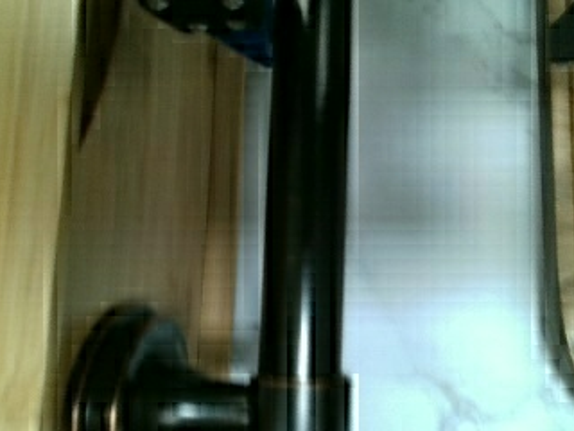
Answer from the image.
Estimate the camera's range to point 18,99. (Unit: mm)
Roughly 108mm.
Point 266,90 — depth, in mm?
234mm, roughly.
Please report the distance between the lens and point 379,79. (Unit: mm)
Estimated at 231mm.
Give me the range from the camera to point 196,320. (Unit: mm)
Looks like 195mm.
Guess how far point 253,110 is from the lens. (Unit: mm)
232mm or so.
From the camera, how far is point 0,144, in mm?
107mm.
